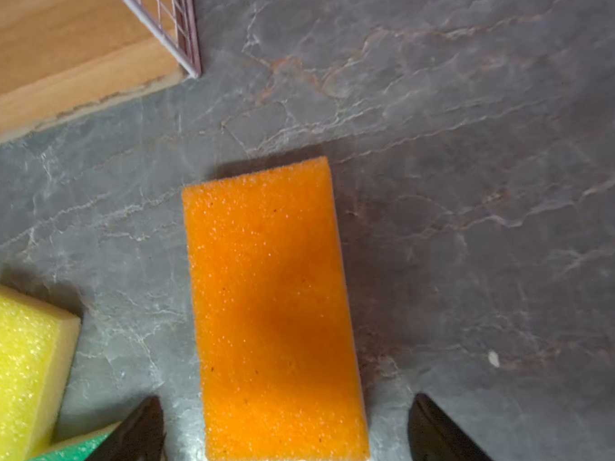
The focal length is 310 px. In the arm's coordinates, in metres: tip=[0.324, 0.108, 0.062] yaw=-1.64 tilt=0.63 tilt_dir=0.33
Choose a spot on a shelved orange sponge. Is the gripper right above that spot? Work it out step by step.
Shelved orange sponge: at (281, 387)
Spot straight below the gripper: (298, 381)
Error right in the image ≈ -0.007 m
Error up in the image ≈ -0.003 m
Image right, in the arm's axes = (cos(yaw), sin(yaw)) = (cos(-1.64), sin(-1.64)) = (-0.069, -0.998)
Image up, in the arm's axes = (-sin(yaw), cos(yaw)) = (0.998, -0.069)
Move = error right × image right + error up × image up = -0.007 × (-0.069, -0.998) + (-0.003) × (0.998, -0.069) = (-0.003, 0.007) m
Target = tip + move = (0.324, 0.108) + (-0.003, 0.007) = (0.321, 0.115) m
Distance to move = √((-0.003)² + 0.007²) = 0.008 m
Lined up (within 0.02 m)? 0.008 < 0.02, so yes
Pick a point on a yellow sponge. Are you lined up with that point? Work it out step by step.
Yellow sponge: at (6, 349)
Spot straight below the gripper: (298, 381)
Error right in the image ≈ -0.152 m
Error up in the image ≈ 0.005 m
Image right, in the arm's axes = (cos(yaw), sin(yaw)) = (cos(-1.64), sin(-1.64)) = (-0.069, -0.998)
Image up, in the arm's axes = (-sin(yaw), cos(yaw)) = (0.998, -0.069)
Move = error right × image right + error up × image up = -0.152 × (-0.069, -0.998) + 0.005 × (0.998, -0.069) = (0.015, 0.151) m
Target = tip + move = (0.324, 0.108) + (0.015, 0.151) = (0.339, 0.259) m
Distance to move = √(0.015² + 0.151²) = 0.152 m
Lined up (within 0.02 m)? 0.152 ≥ 0.02, so no
